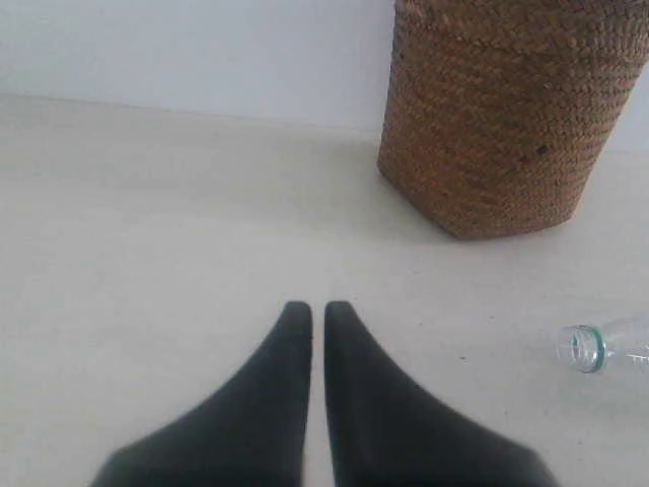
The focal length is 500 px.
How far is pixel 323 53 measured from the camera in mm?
627

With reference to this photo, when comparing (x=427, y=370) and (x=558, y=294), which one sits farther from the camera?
(x=558, y=294)

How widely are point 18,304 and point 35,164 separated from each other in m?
0.211

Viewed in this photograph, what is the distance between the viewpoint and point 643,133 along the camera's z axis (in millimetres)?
711

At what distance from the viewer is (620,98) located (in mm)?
429

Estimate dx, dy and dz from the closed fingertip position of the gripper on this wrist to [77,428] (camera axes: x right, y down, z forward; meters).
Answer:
(-0.141, 0.086, 0.167)

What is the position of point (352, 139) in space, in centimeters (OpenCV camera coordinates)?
(3.9, -10.8, 65.8)

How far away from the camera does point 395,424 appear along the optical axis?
0.060 m

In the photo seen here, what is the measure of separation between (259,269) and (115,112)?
13.99 inches

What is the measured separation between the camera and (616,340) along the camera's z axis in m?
0.399

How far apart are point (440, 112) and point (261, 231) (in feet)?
0.644

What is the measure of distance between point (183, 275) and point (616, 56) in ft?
1.242

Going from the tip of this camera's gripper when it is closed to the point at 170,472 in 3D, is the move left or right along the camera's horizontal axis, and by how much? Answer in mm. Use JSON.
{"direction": "left", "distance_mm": 17}

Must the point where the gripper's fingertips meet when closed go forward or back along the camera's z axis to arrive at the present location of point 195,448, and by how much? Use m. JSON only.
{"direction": "back", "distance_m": 0.063}

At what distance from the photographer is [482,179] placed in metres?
0.451

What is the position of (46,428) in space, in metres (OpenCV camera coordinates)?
(-0.156, 0.117, 0.285)

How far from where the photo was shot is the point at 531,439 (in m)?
0.316

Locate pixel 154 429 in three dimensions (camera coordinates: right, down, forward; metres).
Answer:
(-0.097, 0.121, 0.291)

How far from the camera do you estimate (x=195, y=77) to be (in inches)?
25.15

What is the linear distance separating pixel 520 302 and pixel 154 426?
0.299 m

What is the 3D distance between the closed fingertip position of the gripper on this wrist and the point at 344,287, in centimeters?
29.6

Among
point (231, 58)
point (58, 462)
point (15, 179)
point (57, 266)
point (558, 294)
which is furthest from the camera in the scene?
point (231, 58)

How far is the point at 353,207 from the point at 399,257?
8.7 centimetres

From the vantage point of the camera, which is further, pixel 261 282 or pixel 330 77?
pixel 330 77

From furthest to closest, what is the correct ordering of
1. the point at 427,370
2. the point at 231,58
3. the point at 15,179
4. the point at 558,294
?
the point at 231,58
the point at 15,179
the point at 558,294
the point at 427,370

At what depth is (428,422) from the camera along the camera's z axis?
61 millimetres

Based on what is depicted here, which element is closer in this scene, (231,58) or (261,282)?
(261,282)
